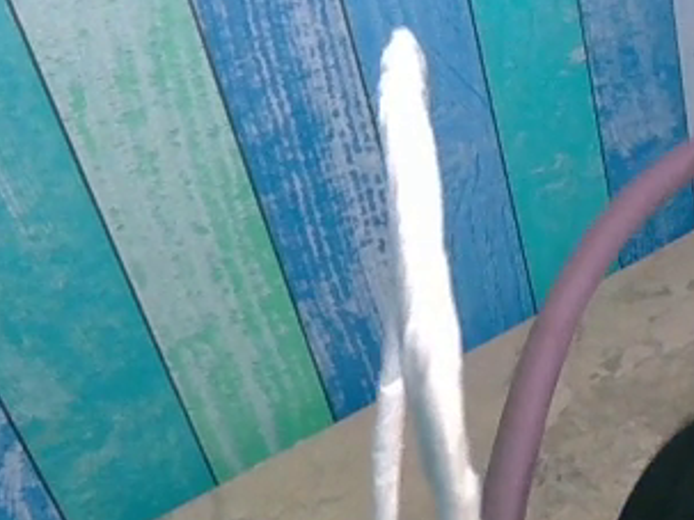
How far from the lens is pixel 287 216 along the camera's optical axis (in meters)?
0.615

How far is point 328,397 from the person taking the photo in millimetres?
657

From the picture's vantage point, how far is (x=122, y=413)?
59.5cm

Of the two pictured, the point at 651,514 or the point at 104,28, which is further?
the point at 104,28

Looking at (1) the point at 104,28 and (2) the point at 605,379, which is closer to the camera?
(1) the point at 104,28

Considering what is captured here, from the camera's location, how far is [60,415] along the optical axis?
1.899 feet

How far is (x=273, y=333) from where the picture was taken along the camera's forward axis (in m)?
0.629

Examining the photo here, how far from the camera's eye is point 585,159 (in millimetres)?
711

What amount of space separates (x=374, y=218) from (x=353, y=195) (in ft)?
0.077

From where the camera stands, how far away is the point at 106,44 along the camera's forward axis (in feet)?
1.785

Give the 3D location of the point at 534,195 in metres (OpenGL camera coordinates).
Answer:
(0.149, 0.051, -0.699)

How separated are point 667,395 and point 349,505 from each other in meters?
0.218

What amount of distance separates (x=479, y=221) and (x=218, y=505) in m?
0.279

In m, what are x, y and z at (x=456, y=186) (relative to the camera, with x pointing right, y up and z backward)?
(0.082, 0.054, -0.666)

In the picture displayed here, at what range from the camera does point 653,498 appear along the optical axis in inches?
4.94

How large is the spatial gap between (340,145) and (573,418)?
24.1 centimetres

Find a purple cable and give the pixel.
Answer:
(656, 200)

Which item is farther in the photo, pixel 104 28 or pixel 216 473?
pixel 216 473
